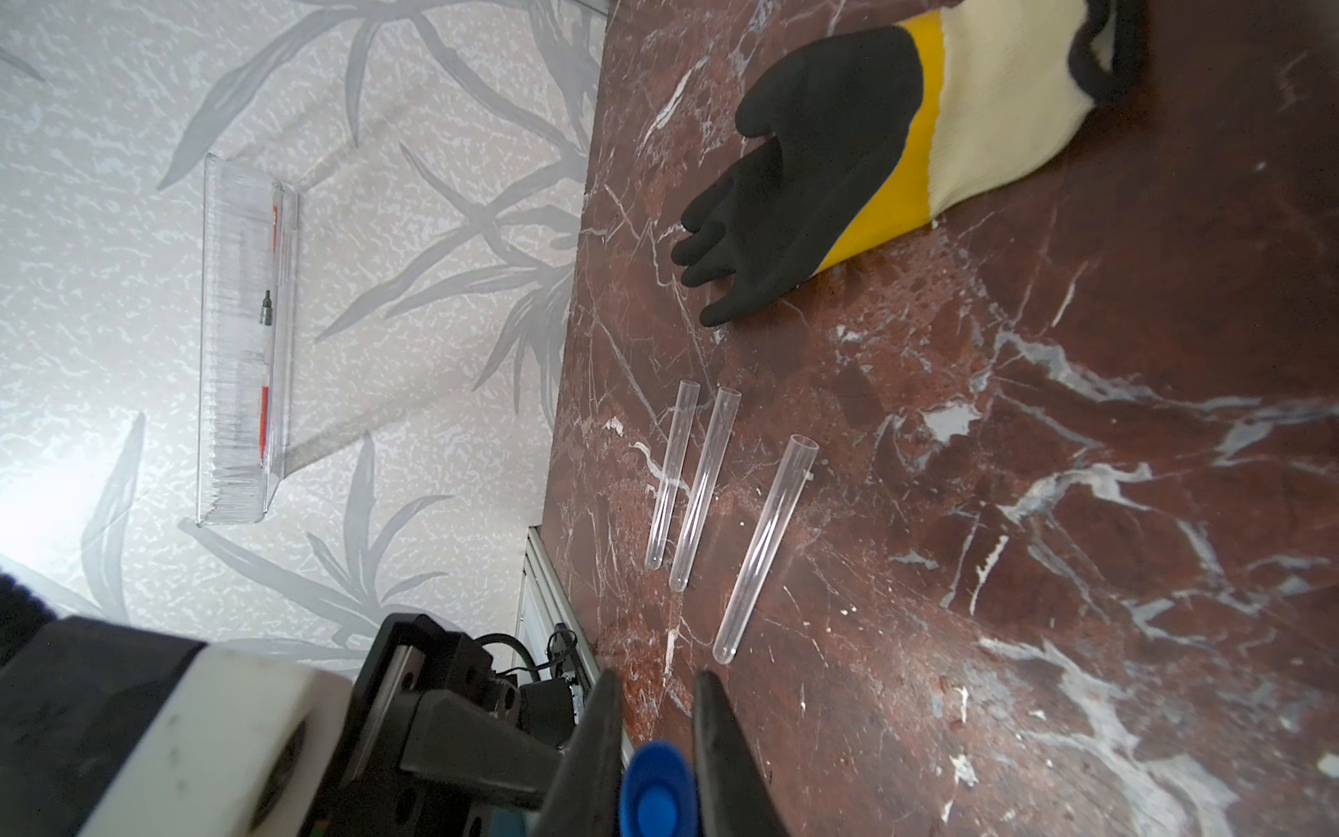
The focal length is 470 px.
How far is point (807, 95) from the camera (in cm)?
23.8
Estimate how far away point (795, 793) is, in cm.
25.2
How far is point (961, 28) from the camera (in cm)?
18.7
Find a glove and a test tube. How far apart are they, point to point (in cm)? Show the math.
Glove: at (904, 117), depth ≈ 19.8 cm
Test tube: at (727, 396), depth ≈ 31.3 cm
Difference in the image plane ≈ 11.8 cm
Depth difference = 31.3 - 19.8 = 11.5 cm
Total distance = √(difference in the image plane² + depth difference²) = √(11.8² + 11.5²) = 16.5 cm
